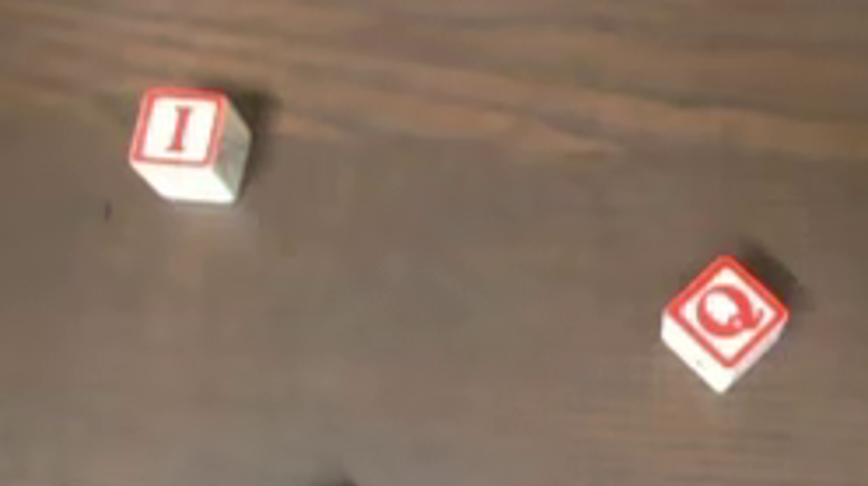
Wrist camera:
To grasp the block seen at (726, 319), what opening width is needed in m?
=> 0.036 metres
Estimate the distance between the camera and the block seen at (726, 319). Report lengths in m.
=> 0.373 metres
